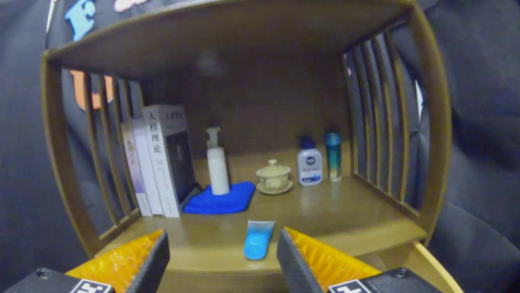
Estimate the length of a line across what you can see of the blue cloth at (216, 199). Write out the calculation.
Actual size ≈ 14.7 cm
Edges: (185, 204), (252, 195)
Size in pixels = √((252 - 185)² + (204 - 195)²) = 68 px
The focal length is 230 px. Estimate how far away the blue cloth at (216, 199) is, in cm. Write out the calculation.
Depth = focal length × actual size / size in pixels = 230 × 14.7 / 68 = 49.7 cm
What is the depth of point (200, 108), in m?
0.555
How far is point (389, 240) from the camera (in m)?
0.237
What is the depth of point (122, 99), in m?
0.473
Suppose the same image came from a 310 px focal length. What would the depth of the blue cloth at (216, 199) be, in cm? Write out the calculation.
Depth = focal length × actual size / size in pixels = 310 × 14.7 / 68 = 67.0 cm
